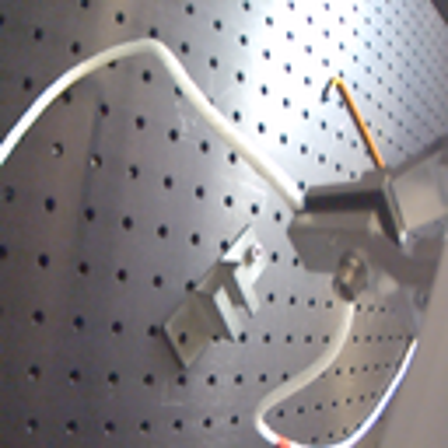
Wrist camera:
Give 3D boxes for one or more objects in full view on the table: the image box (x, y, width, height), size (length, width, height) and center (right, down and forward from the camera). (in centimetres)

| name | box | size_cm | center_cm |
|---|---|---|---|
| metal bracket | [164, 228, 102, 140] | [8.9, 3.3, 2.8] | [0.3, 3.9, 25.3] |

